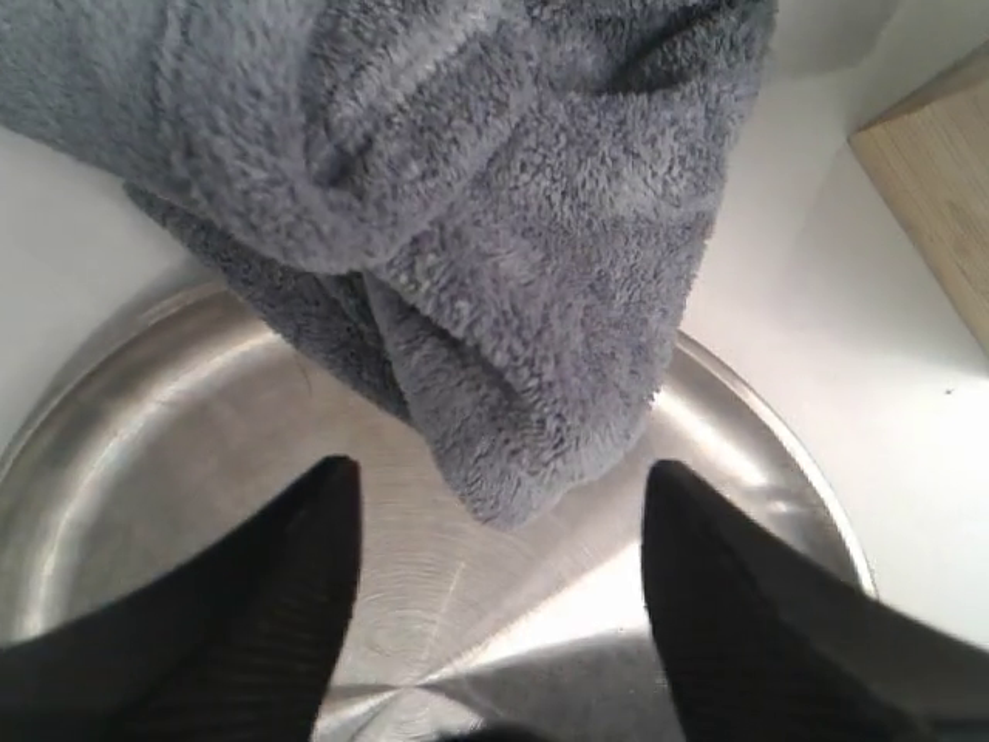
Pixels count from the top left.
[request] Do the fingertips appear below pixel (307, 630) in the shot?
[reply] no
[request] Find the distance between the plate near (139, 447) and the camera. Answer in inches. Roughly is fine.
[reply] 9 inches
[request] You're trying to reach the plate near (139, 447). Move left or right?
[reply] left
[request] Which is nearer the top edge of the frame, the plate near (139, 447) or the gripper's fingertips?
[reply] the plate near (139, 447)
